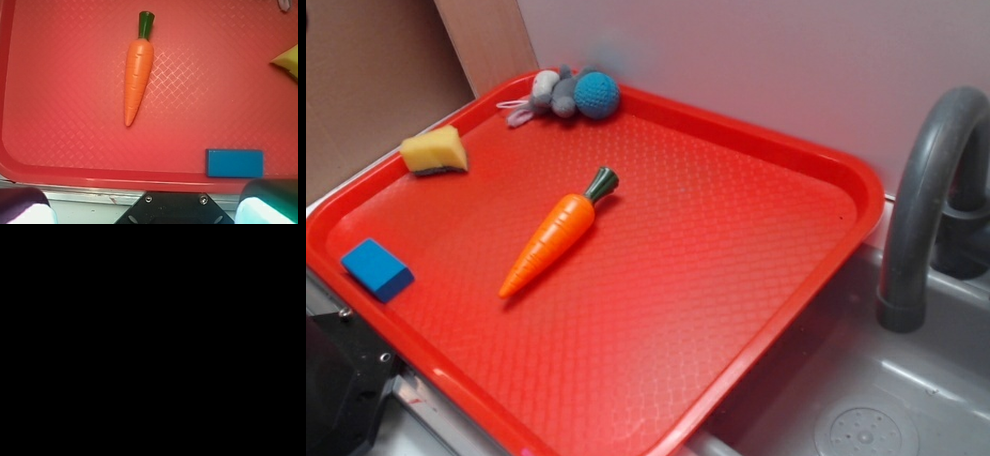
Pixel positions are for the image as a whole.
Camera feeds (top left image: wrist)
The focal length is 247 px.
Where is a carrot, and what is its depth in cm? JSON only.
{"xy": [137, 78], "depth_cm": 28.6}
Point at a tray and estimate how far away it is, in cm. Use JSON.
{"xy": [61, 148], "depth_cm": 29.4}
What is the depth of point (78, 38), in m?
0.31
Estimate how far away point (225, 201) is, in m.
0.28
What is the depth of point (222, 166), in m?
0.28
